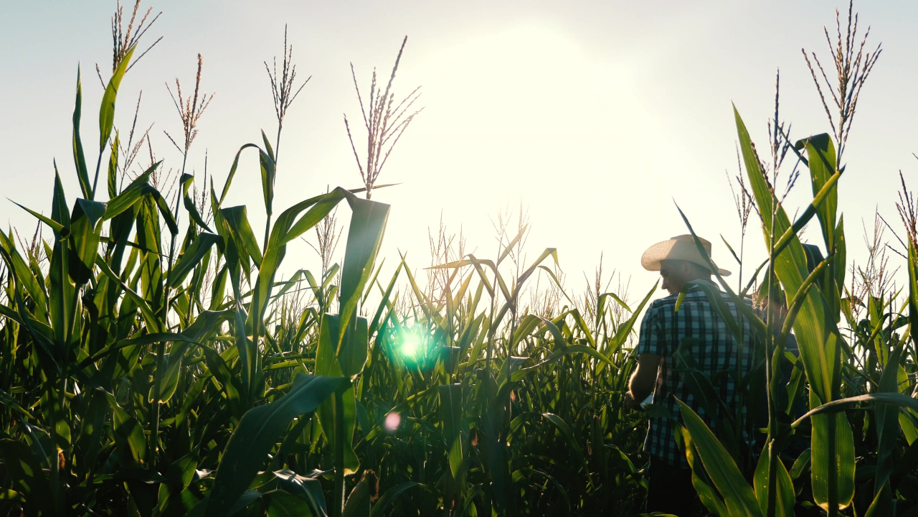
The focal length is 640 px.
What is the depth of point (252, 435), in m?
0.975
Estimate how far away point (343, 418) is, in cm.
119.6
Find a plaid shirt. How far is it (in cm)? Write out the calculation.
Position in the image: (702, 352)
Edges: (669, 464), (715, 285)
Size in the image = sqrt((715 - 669)**2 + (464 - 285)**2) = 185 px
Physical size ~ 70.4 cm
Depth = focal length * physical size / size in the image = 640 * 70.4 / 185 = 243.5 cm
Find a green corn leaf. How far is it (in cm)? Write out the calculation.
Position in the image: (794, 276)
Edges: (734, 110), (830, 398)
Size in the image = sqrt((830 - 734)**2 + (398 - 110)**2) = 304 px
Physical size ~ 55.4 cm
Depth = focal length * physical size / size in the image = 640 * 55.4 / 304 = 116.6 cm
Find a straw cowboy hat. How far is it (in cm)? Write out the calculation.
Position in the image: (678, 253)
Edges: (643, 253), (729, 271)
Size in the image = sqrt((729 - 643)**2 + (271 - 253)**2) = 88 px
Physical size ~ 37.1 cm
Depth = focal length * physical size / size in the image = 640 * 37.1 / 88 = 269.8 cm
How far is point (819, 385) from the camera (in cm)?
117.0
